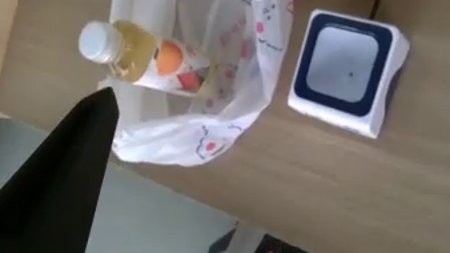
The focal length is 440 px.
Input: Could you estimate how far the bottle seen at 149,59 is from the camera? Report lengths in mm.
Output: About 470 mm from the camera.
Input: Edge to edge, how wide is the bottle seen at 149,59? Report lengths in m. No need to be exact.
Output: That'd be about 0.05 m.
